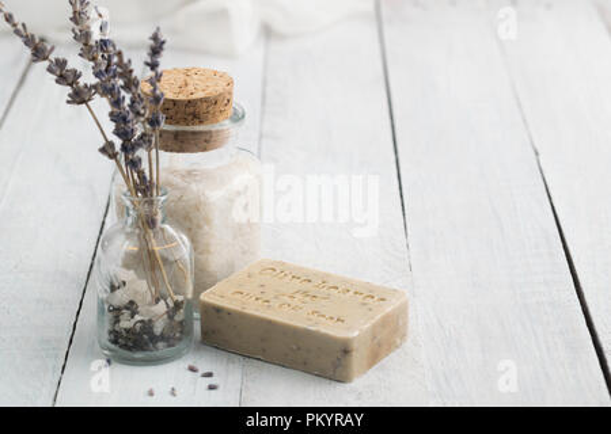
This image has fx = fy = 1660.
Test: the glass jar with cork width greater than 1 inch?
yes
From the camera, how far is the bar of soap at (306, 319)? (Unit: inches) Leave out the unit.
29.6
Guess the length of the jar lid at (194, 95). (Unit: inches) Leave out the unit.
1.7
